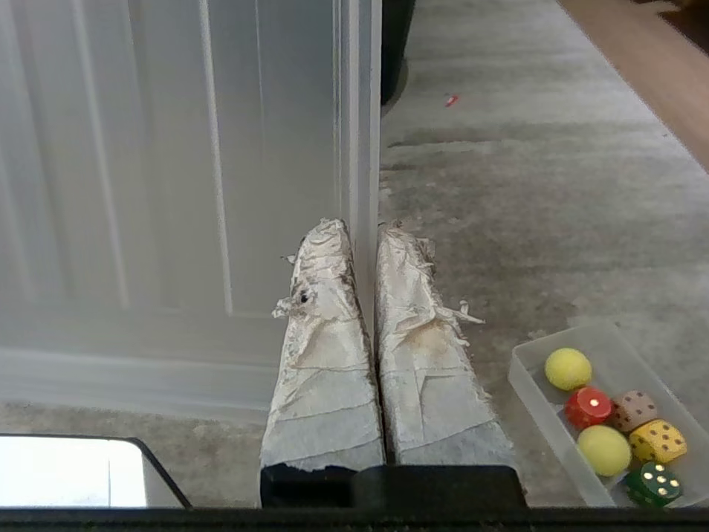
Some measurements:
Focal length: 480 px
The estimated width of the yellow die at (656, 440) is 6.7 centimeters.
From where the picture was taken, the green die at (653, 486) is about 62.1 centimeters away.
